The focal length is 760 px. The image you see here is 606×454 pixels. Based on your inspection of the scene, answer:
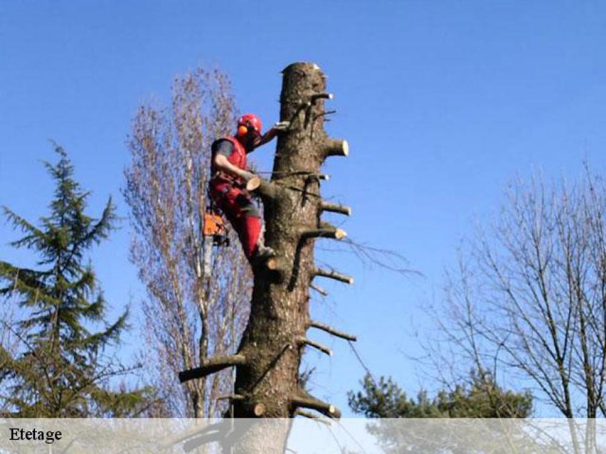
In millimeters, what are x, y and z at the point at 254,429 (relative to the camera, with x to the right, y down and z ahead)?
(-233, 979, 3684)

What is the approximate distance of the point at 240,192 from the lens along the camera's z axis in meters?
4.55

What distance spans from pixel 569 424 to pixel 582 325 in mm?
1247

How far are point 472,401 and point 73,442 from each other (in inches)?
233

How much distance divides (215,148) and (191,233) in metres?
8.28

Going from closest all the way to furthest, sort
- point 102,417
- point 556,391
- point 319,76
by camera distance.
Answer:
point 319,76, point 102,417, point 556,391

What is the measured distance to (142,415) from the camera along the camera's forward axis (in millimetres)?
10648

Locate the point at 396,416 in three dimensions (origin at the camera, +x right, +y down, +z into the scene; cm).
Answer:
(182, 372, 1491)

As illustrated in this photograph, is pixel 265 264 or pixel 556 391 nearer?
pixel 265 264

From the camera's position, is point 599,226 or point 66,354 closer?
point 66,354

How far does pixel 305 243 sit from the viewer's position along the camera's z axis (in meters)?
4.08

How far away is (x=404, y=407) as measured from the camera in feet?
48.0

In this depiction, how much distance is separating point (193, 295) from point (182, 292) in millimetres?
206

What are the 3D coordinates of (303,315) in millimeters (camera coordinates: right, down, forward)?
(2, 459, 3943)

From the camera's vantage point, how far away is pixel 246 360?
12.5ft

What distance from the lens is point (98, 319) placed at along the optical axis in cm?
1414

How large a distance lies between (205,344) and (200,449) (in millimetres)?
3237

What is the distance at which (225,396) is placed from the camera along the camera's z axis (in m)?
3.77

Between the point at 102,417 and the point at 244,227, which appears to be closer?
the point at 244,227

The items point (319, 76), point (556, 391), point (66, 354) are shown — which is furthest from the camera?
point (556, 391)

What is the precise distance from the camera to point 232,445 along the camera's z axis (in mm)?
3711

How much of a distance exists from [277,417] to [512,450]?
6438 mm

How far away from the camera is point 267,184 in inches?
163
